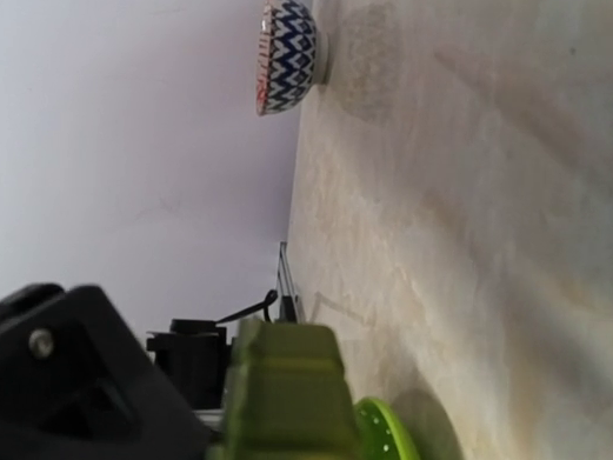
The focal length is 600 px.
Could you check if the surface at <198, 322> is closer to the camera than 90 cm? Yes
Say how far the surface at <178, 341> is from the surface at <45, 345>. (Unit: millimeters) 438
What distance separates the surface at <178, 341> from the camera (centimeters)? 55.6
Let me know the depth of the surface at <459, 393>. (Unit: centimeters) 22.3
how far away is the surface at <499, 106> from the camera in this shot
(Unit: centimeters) 20.3
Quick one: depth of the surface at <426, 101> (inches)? 10.8
